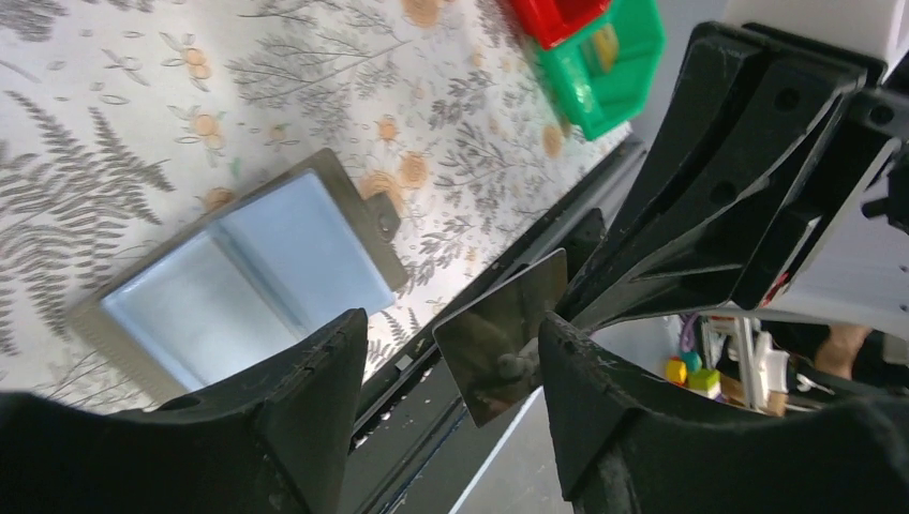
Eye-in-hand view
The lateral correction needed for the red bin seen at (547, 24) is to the right.
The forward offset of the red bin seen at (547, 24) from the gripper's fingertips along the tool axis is 38cm.
